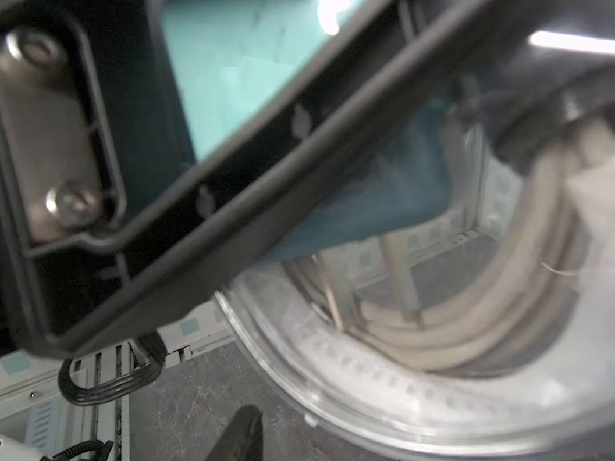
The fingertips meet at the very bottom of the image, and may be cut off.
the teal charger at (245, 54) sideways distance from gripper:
1.3 centimetres left
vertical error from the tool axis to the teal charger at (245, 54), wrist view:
8.2 centimetres up
